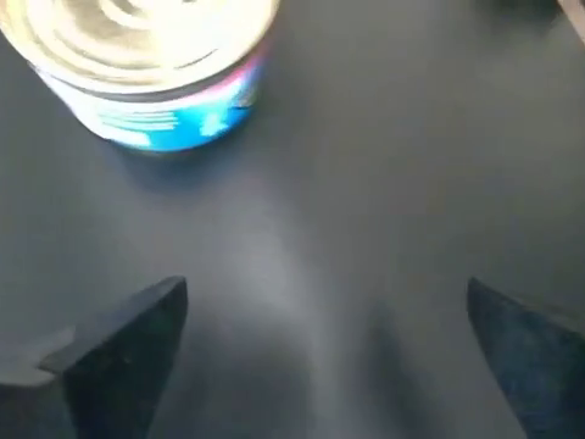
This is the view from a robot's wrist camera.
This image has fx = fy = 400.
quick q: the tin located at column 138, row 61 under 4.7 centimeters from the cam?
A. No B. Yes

A

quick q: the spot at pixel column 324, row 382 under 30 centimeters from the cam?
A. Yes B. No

A

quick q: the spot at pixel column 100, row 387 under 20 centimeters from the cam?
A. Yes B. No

A

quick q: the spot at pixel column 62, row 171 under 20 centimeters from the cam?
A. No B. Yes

B

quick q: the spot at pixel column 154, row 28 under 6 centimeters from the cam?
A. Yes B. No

B

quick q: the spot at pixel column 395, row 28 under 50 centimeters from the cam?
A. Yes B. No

A

